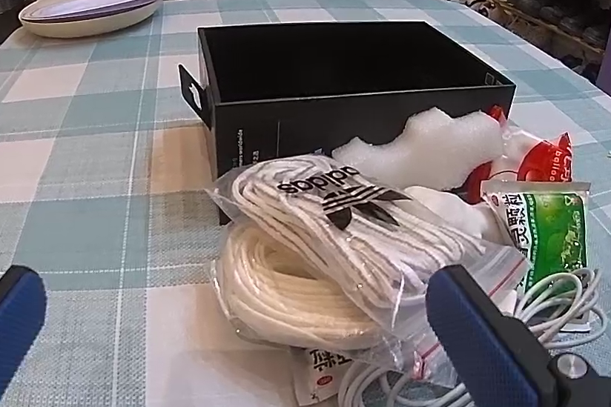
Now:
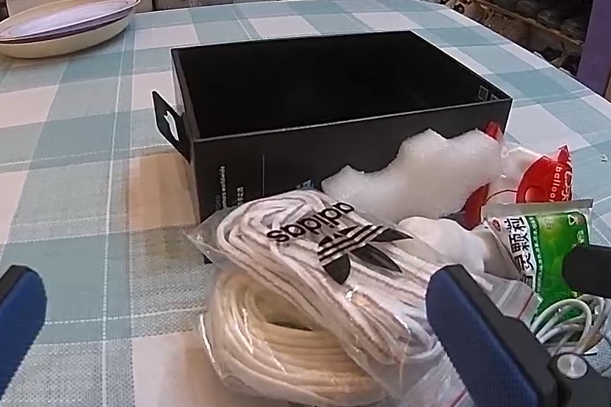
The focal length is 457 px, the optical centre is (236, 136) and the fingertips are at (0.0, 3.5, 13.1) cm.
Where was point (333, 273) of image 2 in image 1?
[335, 220]
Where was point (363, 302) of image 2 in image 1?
[361, 247]
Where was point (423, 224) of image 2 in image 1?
[424, 192]
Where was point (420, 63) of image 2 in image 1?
[432, 50]
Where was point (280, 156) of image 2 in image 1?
[295, 124]
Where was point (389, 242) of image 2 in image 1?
[390, 201]
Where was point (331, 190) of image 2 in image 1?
[339, 157]
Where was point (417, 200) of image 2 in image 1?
[421, 173]
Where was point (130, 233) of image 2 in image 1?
[151, 196]
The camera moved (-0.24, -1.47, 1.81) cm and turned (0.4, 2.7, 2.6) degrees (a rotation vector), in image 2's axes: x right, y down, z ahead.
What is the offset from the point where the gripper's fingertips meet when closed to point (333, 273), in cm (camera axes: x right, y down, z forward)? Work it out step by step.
In image 1: (335, 220)
Lens distortion: small
With the camera's turn undone = (335, 220) rotated by (-0.4, -2.7, -2.6) degrees = (317, 218)
Disparity in y = 218 − 273 = -55 px
Pixels from centre = 218 − 136 = 82 px
Depth = (focal length × move down − pixels from centre × move ahead) / disparity = (457 × (-1.47) − 82 × 1.81) / (-55) = (-671.79 − 148.42) / (-55) = -820.21 / (-55) = 14.9 cm
Right of the camera ≈ 3.3 cm
Down from the camera ≈ 4.7 cm
Offset = (right, down, depth) − fingertips = (3.3, 4.7, 14.9) − (0.0, 3.5, 13.1) = (3.3, 1.2, 1.8) cm
If I closed now, would that point be between the fingertips? maybe
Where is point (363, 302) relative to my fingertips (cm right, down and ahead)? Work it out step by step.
In image 1: (361, 247)
Lens distortion: too large to triangulate
Depth ≈ 13.3 cm
Right of the camera ≈ 4.0 cm
Down from the camera ≈ 5.2 cm
Offset = (right, down, depth) − fingertips = (4.0, 5.2, 13.3) − (0.0, 3.5, 13.1) = (4.0, 1.7, 0.2) cm
If I closed now, would that point be between the fingertips? maybe
